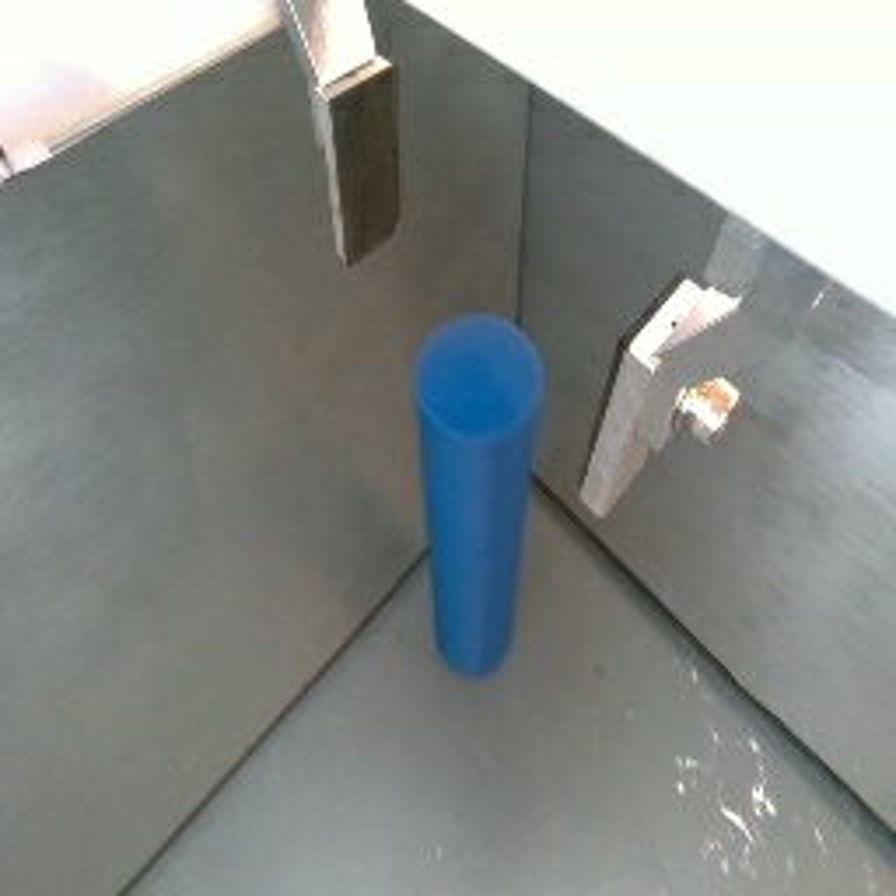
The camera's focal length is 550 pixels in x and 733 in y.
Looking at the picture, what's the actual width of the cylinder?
1.4 inches
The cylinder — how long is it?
5.8 inches
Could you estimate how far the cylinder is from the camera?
6.7 inches
